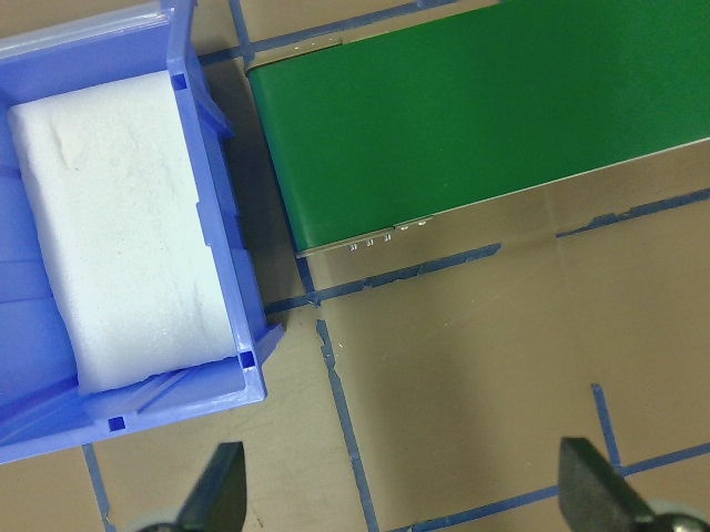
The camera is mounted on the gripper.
<question>what's the side-to-side gap from the fingers to the blue bin at (144, 39)
Use mm.</question>
<answer>183 mm to the left</answer>
<question>Find how much the blue bin at (144, 39) is above or below the end effector axis, per the wrist camera. Use mm.</question>
<answer>213 mm up</answer>
<question>What's the approach-axis offset to the blue bin at (144, 39) from the fingertips in mm?</question>
<answer>271 mm</answer>
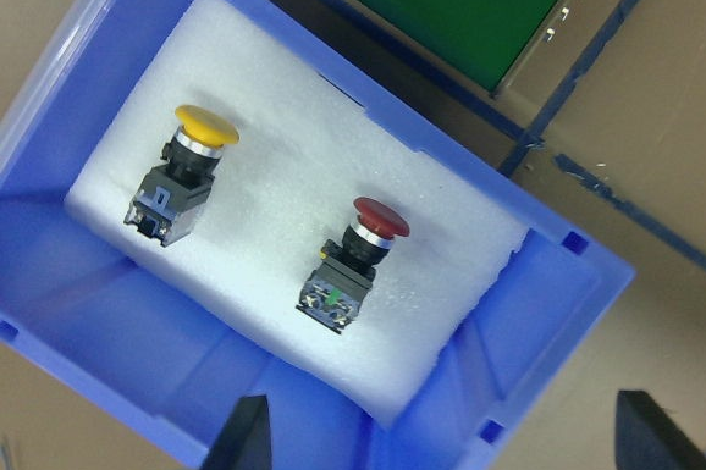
<question>what's the side-to-side gap from the fingers to the yellow button at (208, 128)
Use mm.</question>
<answer>118 mm to the left</answer>
<question>Find how much the red button at (379, 217) is above or below the end effector axis, per the wrist camera. Use mm.</question>
<answer>31 mm up</answer>
<question>What's the approach-axis offset to the yellow button at (208, 128) from the fingertips in mm?</question>
<answer>170 mm</answer>
